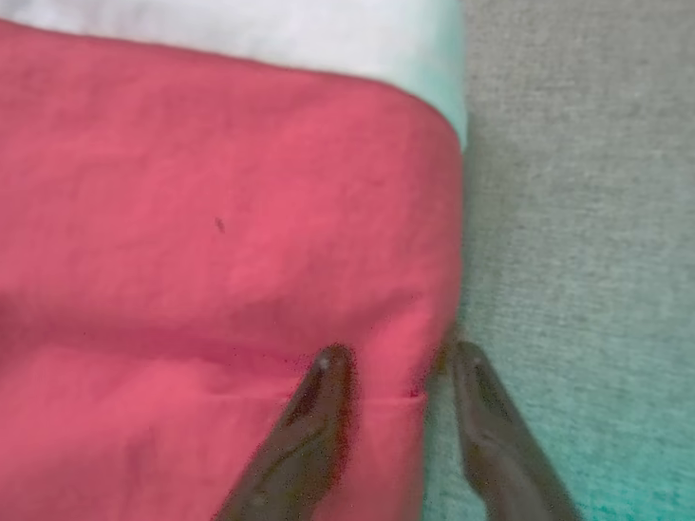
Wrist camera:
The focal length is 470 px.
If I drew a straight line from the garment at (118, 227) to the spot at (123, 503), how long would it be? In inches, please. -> Close to 2.4 in.
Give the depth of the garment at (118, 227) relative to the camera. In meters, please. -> Its depth is about 0.113 m.
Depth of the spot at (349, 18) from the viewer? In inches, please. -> About 4.2 in from the camera.
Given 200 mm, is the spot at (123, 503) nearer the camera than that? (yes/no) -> yes
